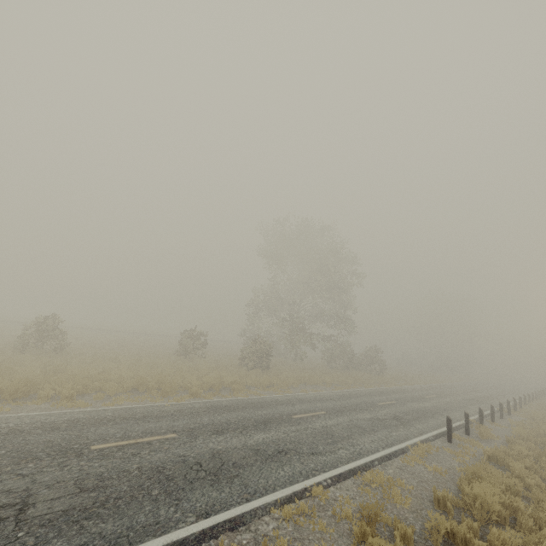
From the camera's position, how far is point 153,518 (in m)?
4.88

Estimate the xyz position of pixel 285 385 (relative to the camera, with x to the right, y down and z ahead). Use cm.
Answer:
(87, 792, 1928)

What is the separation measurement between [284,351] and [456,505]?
3298 cm

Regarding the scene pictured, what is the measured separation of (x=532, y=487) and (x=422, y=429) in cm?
444

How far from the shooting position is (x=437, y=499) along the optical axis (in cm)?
671

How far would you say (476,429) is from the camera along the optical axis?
42.4 feet

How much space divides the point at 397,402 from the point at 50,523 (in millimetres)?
18115

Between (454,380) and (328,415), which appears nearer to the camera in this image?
(328,415)

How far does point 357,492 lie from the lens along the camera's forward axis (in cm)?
693

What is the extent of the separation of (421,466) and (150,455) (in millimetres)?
8481

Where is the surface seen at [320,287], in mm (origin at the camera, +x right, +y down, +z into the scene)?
(5225, 1647, 30125)

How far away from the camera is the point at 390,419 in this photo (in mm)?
13398

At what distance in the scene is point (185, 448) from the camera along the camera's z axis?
24.7ft

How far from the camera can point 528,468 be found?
965 cm

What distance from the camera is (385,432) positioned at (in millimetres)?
11297

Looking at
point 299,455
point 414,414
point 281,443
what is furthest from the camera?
point 414,414

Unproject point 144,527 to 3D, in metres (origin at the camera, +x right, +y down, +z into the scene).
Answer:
(-2.18, 4.33, 4.64)

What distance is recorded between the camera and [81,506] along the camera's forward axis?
4879 mm

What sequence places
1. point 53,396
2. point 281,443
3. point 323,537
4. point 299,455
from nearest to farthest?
point 323,537 → point 299,455 → point 281,443 → point 53,396

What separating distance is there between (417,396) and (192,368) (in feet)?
56.3

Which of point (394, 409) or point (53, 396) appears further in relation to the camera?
point (394, 409)

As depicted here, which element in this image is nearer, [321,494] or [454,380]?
[321,494]
